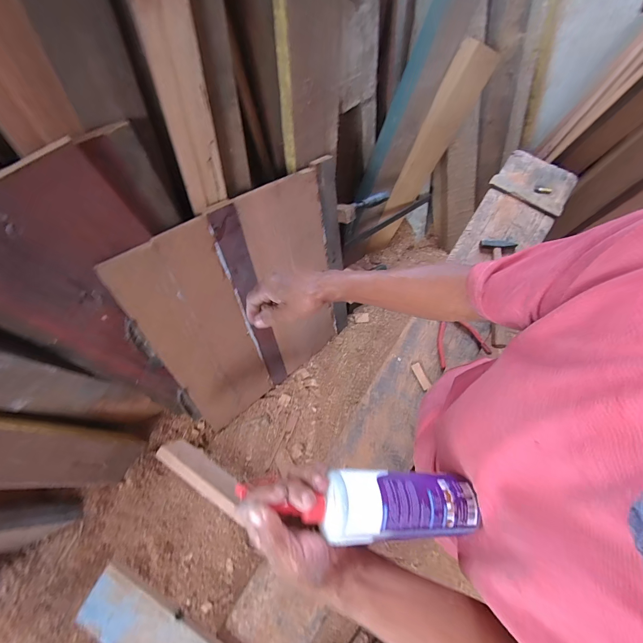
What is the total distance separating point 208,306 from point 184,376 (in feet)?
0.65

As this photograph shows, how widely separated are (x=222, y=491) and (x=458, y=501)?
51.5 cm

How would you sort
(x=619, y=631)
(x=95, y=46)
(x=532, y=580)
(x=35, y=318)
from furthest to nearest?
(x=35, y=318) > (x=95, y=46) > (x=532, y=580) > (x=619, y=631)

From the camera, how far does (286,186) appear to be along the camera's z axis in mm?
722

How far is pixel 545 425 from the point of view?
0.25 m

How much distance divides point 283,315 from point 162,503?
85.2 centimetres

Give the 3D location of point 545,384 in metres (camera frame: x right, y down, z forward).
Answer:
(0.183, 0.051, 0.259)

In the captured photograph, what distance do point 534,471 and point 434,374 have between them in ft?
1.75

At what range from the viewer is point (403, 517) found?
325 millimetres

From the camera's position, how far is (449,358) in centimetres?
80.1

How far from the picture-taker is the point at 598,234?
0.808 feet

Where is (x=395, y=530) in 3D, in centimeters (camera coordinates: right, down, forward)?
(7.5, 21.1, 32.2)

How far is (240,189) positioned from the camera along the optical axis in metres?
0.69

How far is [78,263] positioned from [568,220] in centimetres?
156.6

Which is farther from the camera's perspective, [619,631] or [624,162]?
[624,162]

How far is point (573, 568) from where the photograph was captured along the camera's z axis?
0.21m

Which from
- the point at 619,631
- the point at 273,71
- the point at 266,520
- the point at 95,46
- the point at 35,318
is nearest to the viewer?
the point at 619,631

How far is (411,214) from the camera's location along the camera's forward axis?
1.26 metres

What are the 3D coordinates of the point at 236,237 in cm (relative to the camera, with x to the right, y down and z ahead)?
(-18.8, -18.5, 70.5)

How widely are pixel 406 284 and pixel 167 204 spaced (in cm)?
47.1

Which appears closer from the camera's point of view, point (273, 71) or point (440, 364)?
point (273, 71)

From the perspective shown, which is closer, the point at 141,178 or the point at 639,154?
the point at 141,178

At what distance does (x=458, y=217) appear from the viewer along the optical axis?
130.2 cm
